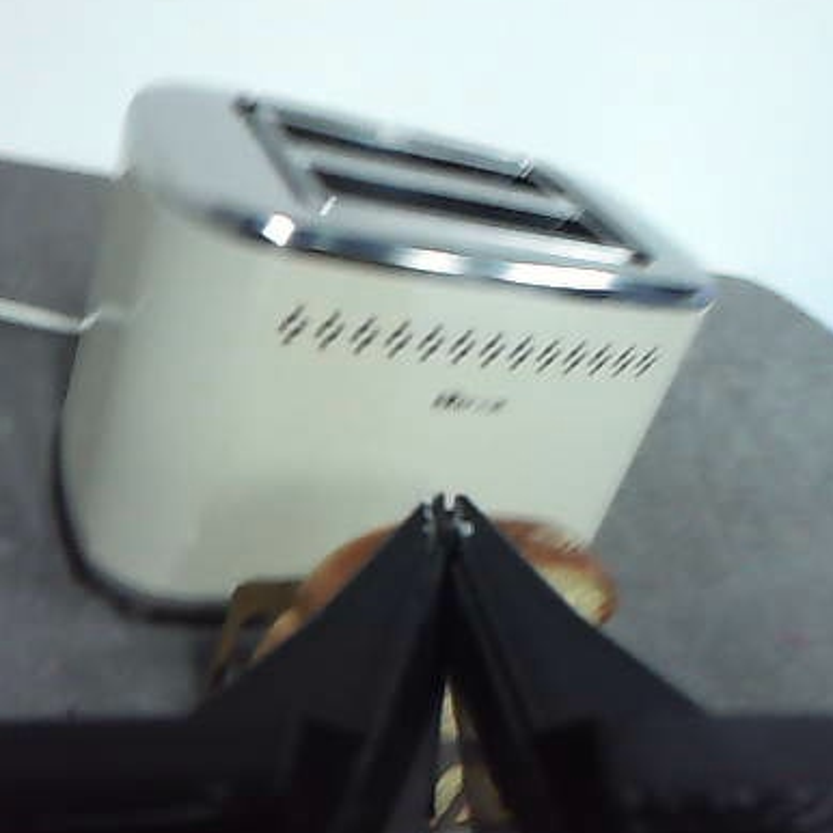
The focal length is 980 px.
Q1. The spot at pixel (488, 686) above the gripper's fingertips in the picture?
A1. No.

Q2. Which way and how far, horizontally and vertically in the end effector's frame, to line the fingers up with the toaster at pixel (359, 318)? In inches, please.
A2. Left: 1.2 inches, then down: 1.7 inches.

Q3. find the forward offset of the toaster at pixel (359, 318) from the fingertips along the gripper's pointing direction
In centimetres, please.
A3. Approx. 20.6 centimetres.

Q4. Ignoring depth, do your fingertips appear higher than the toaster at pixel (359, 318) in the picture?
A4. No.

